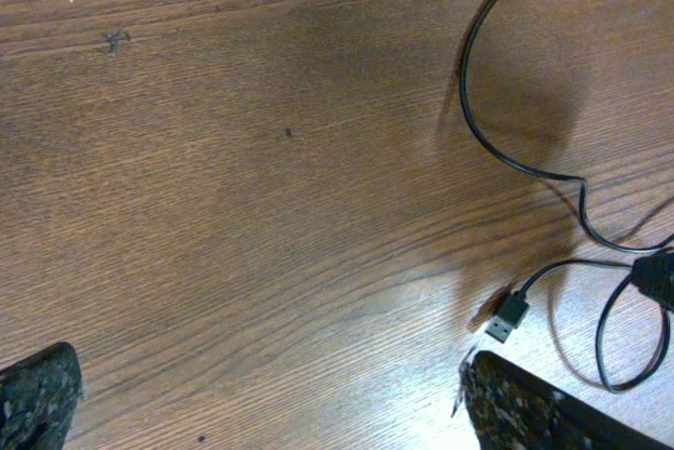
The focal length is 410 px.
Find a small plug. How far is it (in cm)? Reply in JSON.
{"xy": [509, 314], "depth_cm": 24.2}
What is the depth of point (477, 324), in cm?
24.8
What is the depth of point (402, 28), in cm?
23.1
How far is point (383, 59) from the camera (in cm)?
22.7
